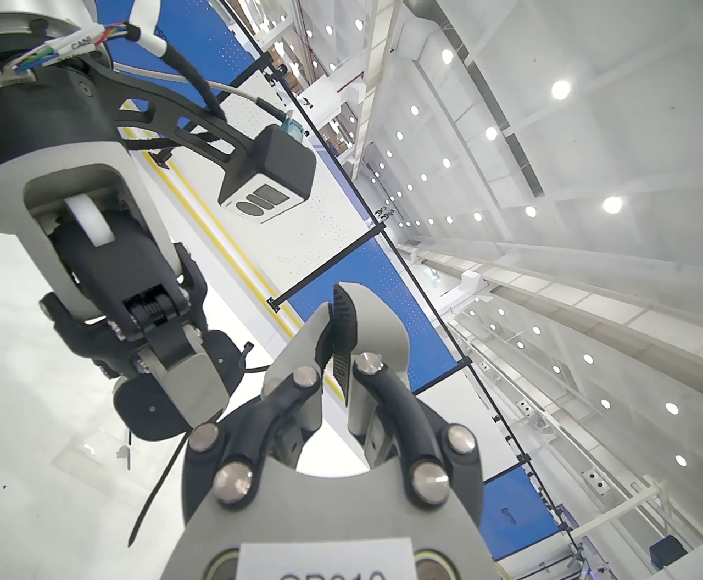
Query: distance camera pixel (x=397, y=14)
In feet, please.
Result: 10.3
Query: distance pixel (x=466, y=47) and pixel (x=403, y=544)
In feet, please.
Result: 14.8
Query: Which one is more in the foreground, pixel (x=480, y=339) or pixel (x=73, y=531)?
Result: pixel (x=73, y=531)
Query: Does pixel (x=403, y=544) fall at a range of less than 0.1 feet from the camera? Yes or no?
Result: no
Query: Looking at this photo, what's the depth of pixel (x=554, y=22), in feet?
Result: 7.3
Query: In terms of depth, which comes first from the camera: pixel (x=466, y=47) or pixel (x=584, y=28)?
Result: pixel (x=584, y=28)
